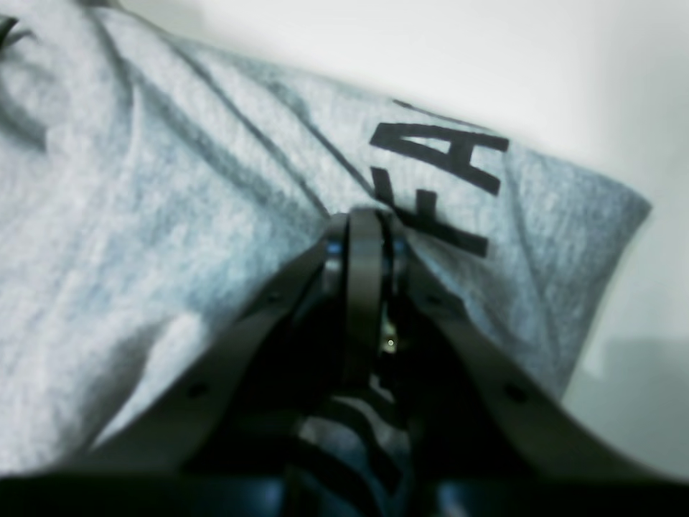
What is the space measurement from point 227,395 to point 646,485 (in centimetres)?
5.6

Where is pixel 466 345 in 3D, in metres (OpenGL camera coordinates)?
(0.023, -0.017, -0.073)

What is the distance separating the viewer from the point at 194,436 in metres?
0.055

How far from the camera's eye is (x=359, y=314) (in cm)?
9.5

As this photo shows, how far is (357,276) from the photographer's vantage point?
0.094 m

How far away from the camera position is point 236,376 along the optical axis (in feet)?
0.217

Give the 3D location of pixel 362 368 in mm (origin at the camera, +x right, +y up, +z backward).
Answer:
(5, -28, -99)

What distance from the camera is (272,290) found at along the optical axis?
0.091 meters

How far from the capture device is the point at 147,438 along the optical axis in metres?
0.055

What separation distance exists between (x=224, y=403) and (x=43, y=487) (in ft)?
0.080

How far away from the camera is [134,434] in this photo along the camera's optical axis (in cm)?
5.6

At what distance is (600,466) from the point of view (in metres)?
0.050

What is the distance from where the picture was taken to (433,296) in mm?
88

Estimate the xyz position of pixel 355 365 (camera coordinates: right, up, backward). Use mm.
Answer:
(3, -27, -99)
